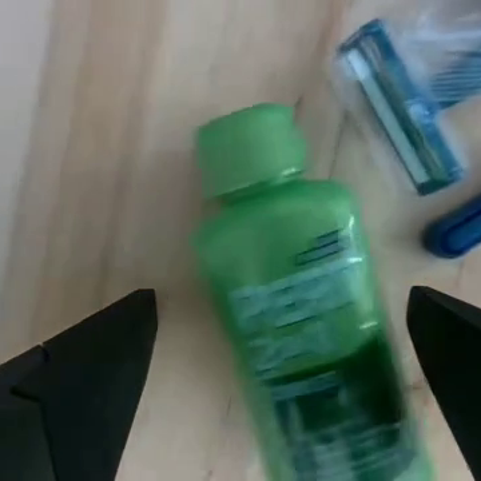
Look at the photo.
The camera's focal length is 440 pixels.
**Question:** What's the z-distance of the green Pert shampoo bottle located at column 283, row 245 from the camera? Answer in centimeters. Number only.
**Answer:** 8.4

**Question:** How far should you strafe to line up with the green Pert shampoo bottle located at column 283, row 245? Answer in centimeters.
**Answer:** left 0.4

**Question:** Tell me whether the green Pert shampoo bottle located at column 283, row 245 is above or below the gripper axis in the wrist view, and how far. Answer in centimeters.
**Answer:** up 2.5

